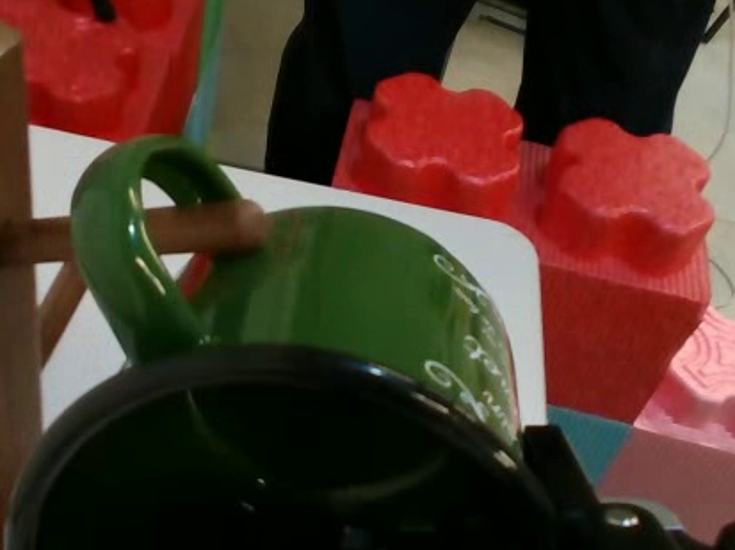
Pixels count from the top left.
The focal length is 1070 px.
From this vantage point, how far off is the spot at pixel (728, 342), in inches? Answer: 38.5
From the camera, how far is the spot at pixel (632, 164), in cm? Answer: 84.4
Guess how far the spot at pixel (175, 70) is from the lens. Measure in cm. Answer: 94.0
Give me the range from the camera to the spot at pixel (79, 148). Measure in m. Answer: 0.674
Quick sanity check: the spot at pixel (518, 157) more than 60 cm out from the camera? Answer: yes
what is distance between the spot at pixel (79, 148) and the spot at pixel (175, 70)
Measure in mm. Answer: 284
